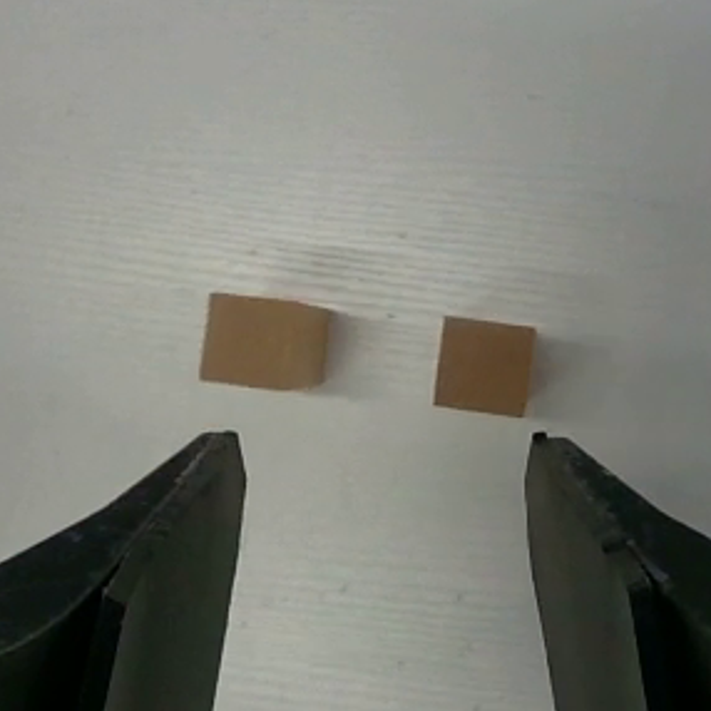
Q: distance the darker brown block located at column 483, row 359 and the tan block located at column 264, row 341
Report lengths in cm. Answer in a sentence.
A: As the crow flies, the darker brown block located at column 483, row 359 to the tan block located at column 264, row 341 is 6.0 cm.
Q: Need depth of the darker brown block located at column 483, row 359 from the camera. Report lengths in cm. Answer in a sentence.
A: The image puts the darker brown block located at column 483, row 359 at a depth of 27.0 cm.
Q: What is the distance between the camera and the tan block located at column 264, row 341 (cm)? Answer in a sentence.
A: The tan block located at column 264, row 341 lies at roughly 26.6 cm from the camera.
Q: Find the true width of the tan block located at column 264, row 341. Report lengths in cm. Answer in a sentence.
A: The physical width of the tan block located at column 264, row 341 comes out to 2.3 cm.
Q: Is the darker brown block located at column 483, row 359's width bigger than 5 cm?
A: No.
